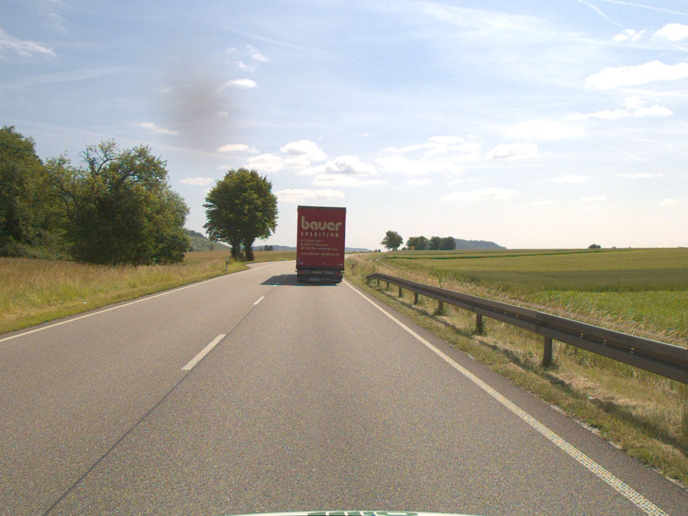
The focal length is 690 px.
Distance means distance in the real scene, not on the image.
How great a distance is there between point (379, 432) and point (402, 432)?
222 mm

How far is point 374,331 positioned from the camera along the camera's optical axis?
14.3 m

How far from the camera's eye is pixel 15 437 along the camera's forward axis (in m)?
5.85

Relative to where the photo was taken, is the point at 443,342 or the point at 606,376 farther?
the point at 443,342

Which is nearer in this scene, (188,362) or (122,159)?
(188,362)

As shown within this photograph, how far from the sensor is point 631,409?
6.73 metres

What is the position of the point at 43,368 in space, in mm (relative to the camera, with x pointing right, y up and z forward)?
(-4035, -1415, 9233)

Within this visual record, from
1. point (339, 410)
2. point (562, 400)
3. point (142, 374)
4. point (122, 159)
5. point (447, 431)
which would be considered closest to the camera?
point (447, 431)

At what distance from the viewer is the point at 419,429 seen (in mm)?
6366

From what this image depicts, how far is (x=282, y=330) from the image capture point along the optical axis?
46.8 feet

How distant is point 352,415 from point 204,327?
821 centimetres

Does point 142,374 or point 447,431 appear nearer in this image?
point 447,431

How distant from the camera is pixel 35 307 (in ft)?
64.8

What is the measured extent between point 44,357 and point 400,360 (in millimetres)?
5322

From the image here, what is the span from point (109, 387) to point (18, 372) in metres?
1.68

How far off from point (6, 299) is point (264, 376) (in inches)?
474

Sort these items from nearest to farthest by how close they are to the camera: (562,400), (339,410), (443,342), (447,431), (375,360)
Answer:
1. (447,431)
2. (339,410)
3. (562,400)
4. (375,360)
5. (443,342)

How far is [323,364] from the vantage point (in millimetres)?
9812

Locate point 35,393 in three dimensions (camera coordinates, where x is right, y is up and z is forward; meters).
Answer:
(-3.37, -1.41, 7.51)

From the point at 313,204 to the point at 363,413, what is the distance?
29247 mm

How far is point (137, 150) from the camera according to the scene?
4686cm

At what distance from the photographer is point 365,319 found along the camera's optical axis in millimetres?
17158

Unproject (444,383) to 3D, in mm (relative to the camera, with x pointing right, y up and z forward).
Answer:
(1234, -1464, 8563)
